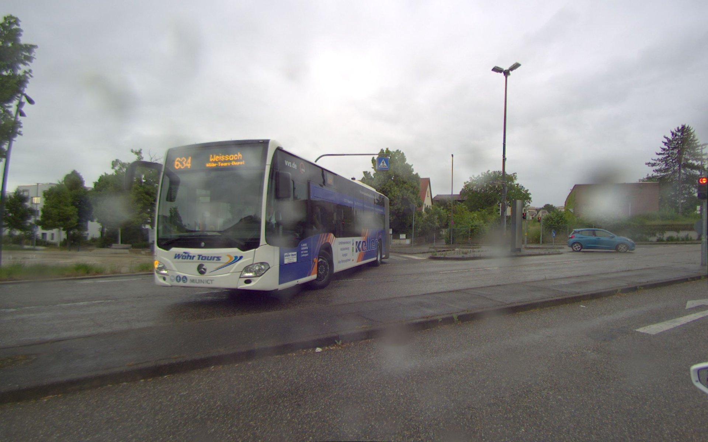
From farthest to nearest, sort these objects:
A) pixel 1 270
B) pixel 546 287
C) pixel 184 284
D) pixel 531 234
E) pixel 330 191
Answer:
pixel 531 234, pixel 1 270, pixel 330 191, pixel 546 287, pixel 184 284

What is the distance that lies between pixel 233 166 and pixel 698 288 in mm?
10804

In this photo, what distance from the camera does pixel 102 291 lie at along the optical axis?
7.81 metres

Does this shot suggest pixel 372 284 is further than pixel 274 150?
Yes

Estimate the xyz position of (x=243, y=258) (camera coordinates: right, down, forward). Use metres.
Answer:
(-2.01, 0.60, 6.46)

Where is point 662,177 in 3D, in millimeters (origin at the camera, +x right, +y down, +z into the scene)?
(56154, -8106, 66762)

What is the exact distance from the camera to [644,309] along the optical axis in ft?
21.2

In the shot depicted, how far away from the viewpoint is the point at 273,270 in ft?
21.2

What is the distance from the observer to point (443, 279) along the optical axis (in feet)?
32.1

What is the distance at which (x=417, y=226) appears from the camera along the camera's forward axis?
4753cm

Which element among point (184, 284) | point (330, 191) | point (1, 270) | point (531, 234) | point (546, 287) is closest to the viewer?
point (184, 284)

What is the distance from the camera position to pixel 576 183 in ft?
237

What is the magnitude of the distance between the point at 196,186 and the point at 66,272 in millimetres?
6889

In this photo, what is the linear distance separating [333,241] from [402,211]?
36.6m

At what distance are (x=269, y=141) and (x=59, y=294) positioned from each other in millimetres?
5387

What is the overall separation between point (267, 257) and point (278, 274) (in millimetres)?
358

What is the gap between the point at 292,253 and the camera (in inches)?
268

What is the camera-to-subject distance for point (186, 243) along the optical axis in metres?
6.54

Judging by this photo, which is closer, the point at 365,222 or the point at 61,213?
the point at 365,222

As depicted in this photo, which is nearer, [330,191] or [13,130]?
[330,191]

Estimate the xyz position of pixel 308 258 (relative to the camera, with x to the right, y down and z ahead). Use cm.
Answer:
(-100, 69, 750)

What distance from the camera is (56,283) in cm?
894

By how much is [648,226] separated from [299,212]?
146 feet
